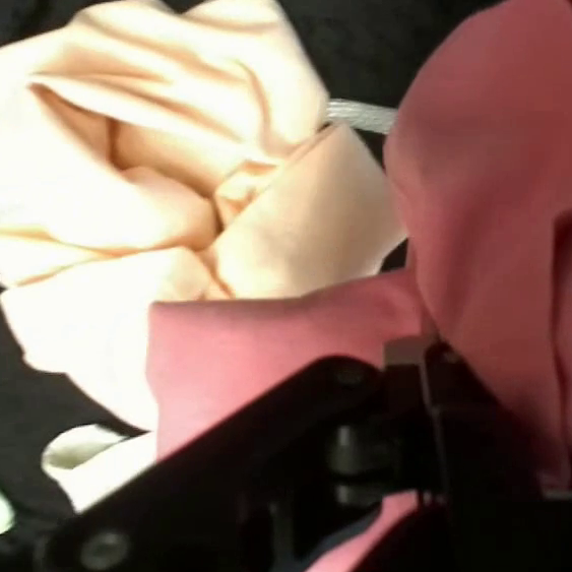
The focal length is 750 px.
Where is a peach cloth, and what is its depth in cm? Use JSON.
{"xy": [154, 183], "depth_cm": 34.2}
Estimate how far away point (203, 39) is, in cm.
33.9
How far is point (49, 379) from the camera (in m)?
0.47
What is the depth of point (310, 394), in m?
0.11
